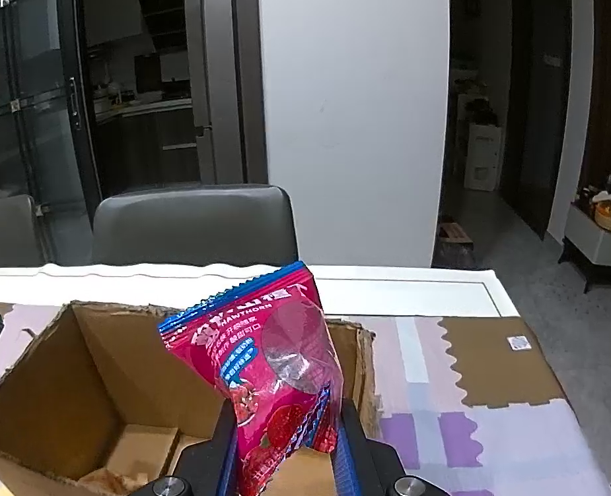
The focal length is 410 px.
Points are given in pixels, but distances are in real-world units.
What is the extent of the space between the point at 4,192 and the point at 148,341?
6.268 feet

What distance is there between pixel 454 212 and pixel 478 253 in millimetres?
651

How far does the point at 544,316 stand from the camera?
1734 millimetres

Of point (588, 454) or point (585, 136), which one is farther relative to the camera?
point (585, 136)

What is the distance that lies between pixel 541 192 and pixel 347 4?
2.165 meters

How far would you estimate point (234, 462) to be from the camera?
0.283ft

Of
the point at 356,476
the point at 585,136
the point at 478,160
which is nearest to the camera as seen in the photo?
the point at 356,476

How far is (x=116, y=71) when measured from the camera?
3.409 metres

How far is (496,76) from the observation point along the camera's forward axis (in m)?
3.093

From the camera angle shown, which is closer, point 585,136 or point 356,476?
point 356,476

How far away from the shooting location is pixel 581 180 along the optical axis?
202.0 centimetres

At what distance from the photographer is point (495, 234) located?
8.500ft

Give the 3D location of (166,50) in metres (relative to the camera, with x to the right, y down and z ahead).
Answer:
(-1.253, -1.881, 3.327)

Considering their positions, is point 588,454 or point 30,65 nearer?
point 588,454

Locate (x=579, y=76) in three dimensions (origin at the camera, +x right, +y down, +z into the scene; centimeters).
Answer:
(165.1, -109.8, 190.6)

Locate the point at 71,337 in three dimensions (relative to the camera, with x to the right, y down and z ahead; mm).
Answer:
(-189, 68, 285)

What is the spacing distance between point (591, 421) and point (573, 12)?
7.627 ft

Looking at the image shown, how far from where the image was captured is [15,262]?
0.777 metres

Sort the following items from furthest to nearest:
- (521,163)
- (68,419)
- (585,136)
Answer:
(521,163)
(585,136)
(68,419)

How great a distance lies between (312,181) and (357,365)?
1170mm

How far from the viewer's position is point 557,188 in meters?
2.326

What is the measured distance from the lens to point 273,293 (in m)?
0.131

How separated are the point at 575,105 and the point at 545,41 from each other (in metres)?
0.701
